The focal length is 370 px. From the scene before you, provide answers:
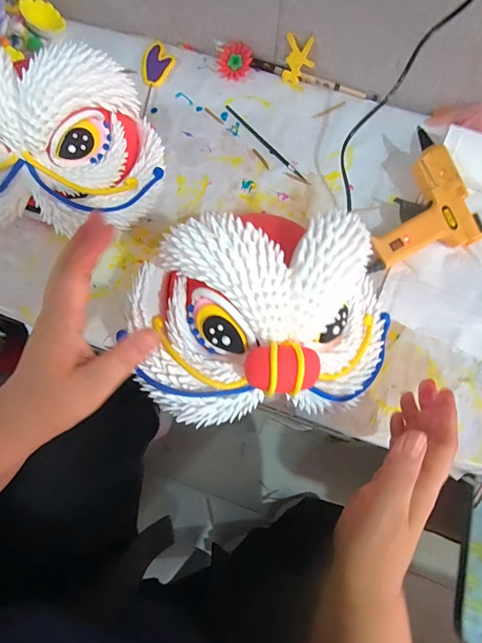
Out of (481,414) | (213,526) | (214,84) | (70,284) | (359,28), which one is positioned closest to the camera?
(70,284)

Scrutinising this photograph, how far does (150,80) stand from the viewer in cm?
51.0

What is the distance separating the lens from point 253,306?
0.248 metres

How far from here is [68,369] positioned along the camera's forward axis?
0.760 feet

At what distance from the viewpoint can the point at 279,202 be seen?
1.483 feet

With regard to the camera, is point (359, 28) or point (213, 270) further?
point (359, 28)

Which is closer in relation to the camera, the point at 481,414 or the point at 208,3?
the point at 481,414

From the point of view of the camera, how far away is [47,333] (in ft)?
0.773

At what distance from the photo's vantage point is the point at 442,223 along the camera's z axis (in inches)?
16.04

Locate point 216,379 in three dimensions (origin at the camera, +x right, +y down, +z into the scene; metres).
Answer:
(-0.019, 0.045, 0.285)

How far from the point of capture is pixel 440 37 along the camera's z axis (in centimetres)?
42.7

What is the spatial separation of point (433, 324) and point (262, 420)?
0.568 metres

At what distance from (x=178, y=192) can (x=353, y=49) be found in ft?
0.959

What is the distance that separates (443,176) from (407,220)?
60mm

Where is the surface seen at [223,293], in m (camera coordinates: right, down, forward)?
(-0.012, -0.020, 0.255)

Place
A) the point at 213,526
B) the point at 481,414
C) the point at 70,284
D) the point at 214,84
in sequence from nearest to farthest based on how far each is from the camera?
the point at 70,284, the point at 481,414, the point at 214,84, the point at 213,526

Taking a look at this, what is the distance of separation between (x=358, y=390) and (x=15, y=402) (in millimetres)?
258

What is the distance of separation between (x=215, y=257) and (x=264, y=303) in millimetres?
46

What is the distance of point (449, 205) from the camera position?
0.407 m

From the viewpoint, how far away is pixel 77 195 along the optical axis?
36.8 centimetres

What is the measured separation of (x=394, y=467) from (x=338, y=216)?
18.0cm

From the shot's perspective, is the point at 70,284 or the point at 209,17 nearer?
the point at 70,284

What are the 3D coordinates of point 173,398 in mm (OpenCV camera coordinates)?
(-55, 63, 301)
